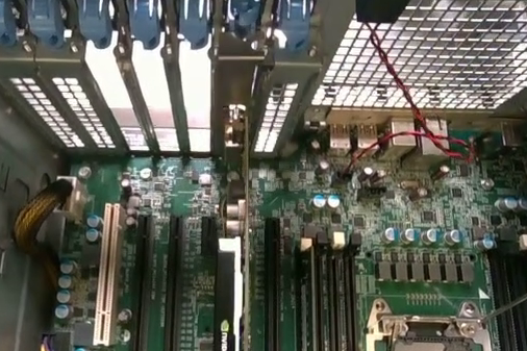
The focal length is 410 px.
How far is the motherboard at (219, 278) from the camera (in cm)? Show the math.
Physical size ≈ 28.1 cm
Opposite edges: (62, 270), (511, 295)
Size in pixels = √((511 − 62)² + (295 − 270)²) = 450 px
Depth = focal length × physical size ÷ size in pixels = 410 × 28.1 ÷ 450 = 25.6 cm
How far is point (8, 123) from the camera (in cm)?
21.1
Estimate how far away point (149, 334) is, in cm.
25.3
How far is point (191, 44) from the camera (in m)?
0.17
